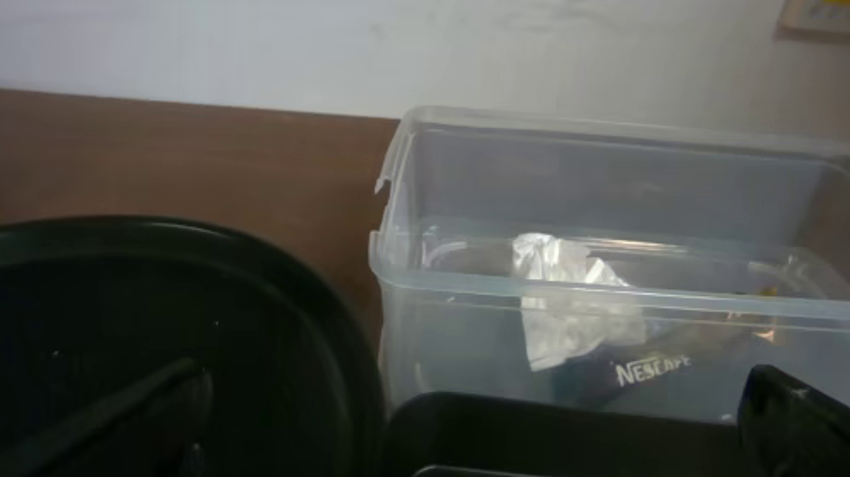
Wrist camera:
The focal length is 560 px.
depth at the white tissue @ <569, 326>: 23.5 centimeters
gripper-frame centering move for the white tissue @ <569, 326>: 4.1 centimeters to the right / 8.0 centimeters down
